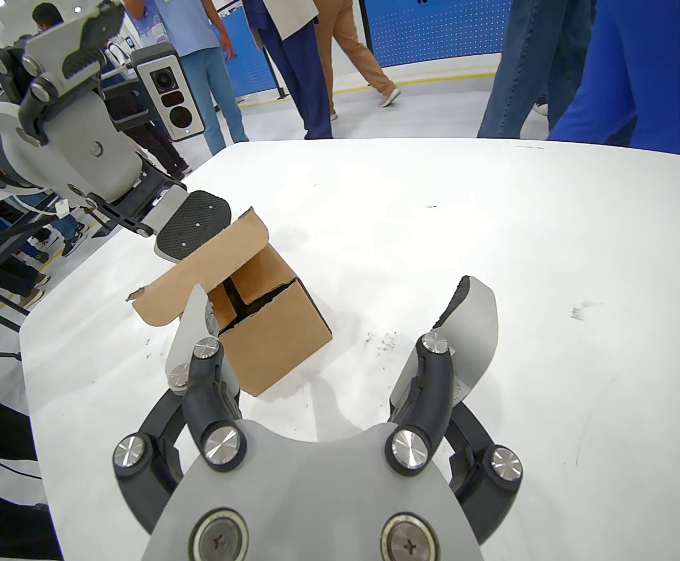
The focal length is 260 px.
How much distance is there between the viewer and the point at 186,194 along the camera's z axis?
185 mm

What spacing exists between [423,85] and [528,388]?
8.908ft

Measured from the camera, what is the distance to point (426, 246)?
245 mm

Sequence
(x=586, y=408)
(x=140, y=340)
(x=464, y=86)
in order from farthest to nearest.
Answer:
(x=464, y=86) → (x=140, y=340) → (x=586, y=408)

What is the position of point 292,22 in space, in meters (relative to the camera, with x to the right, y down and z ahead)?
(-0.195, -1.367, 1.320)

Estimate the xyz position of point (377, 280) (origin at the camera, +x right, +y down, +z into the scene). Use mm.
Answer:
(45, 9, 239)

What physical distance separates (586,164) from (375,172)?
0.771 ft

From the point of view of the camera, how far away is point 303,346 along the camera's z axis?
0.197 metres

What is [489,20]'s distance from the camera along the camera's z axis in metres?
1.732

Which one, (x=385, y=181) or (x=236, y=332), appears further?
(x=385, y=181)

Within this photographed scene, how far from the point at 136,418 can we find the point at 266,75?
12.833 ft

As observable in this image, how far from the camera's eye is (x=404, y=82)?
232.6 cm

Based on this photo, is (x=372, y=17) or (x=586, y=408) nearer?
(x=586, y=408)

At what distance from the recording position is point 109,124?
0.148 m

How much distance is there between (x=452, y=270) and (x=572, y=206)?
0.132 meters

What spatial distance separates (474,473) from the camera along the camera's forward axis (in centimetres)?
6.5

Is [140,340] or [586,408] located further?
[140,340]

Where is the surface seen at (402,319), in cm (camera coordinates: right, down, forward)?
(6.0, 3.9, 20.7)

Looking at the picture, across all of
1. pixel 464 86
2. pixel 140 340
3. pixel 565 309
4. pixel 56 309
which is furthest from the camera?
pixel 464 86

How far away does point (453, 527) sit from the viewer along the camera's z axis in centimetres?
4.6

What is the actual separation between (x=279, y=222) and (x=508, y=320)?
0.283 metres

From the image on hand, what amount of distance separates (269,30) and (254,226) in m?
1.872

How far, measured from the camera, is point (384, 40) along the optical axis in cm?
221.2
